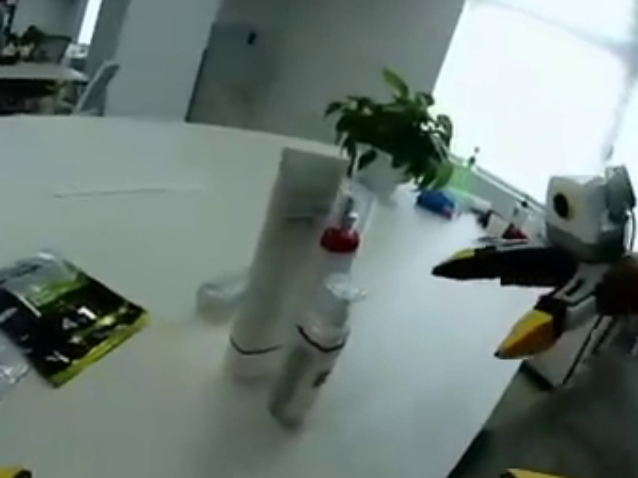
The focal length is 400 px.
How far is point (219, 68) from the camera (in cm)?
343.8
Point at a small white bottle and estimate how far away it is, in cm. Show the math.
Location: (320, 335)
Edges: (294, 340), (334, 361)
Size in pixels = √((334 - 294)² + (361 - 340)²) = 45 px
Actual size ≈ 3.0 cm
Distance = focal length · actual size / size in pixels = 400 · 3.0 / 45 = 26.7 cm
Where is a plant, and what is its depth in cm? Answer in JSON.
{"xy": [399, 128], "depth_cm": 96.8}
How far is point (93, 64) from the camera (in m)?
2.56
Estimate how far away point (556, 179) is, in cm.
26.0
